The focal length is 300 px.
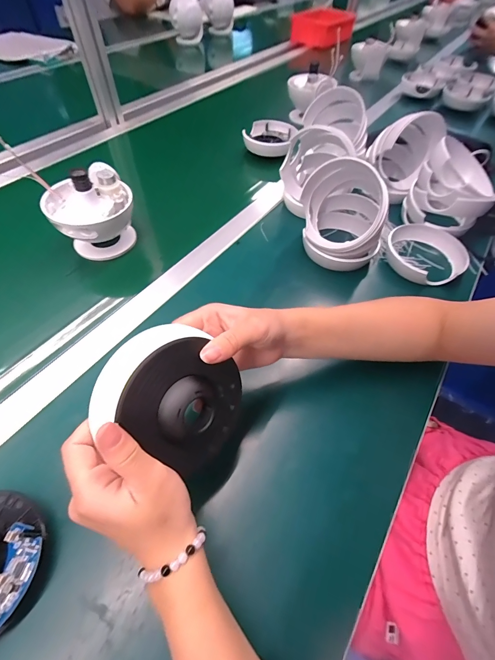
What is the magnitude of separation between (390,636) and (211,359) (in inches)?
16.22

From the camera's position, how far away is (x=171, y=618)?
0.602 ft

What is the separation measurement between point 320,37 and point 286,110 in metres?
0.78

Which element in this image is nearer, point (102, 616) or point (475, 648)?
point (102, 616)

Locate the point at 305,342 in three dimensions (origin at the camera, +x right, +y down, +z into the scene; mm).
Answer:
(55, 11, 286)

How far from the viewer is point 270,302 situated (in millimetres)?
460

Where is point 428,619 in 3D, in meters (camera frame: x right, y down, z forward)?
(0.192, 0.307, 0.322)

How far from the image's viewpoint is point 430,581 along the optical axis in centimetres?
32.9

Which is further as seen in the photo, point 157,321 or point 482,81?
point 482,81

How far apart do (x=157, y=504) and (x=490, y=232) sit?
0.63 metres

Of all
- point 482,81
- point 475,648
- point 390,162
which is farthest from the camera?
point 482,81

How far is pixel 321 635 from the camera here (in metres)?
0.23

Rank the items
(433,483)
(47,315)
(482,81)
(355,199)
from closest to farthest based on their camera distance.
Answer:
(433,483) < (355,199) < (47,315) < (482,81)

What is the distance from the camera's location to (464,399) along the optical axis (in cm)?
82.3

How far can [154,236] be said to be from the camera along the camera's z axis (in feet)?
3.05

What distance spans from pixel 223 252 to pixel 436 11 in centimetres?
151.4

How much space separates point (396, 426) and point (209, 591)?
0.25 metres

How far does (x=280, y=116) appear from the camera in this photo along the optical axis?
0.82 meters

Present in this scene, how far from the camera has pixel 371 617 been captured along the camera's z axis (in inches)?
13.59

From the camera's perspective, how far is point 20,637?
0.22 meters

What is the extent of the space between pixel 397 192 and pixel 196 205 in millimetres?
503

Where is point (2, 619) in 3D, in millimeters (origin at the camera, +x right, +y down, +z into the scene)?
(-174, 205, 215)

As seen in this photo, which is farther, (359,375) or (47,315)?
(47,315)
